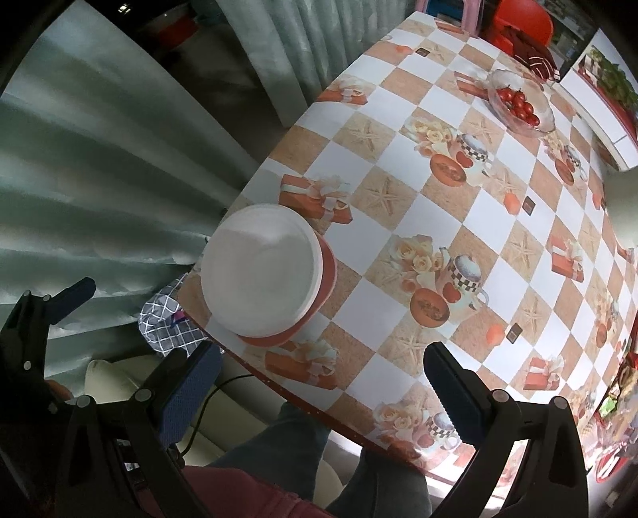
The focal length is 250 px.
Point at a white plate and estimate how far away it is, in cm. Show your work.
Pixel: (262, 263)
Endpoints: (261, 204), (261, 336)
Apparent span = 336 − 204 = 132 px
Actual span ≈ 11.9 cm
Depth = focal length × actual span ÷ apparent span = 250 × 11.9 ÷ 132 = 22.5 cm
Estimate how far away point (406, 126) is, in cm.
25.9
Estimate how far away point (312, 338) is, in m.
0.260
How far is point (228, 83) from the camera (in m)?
0.964
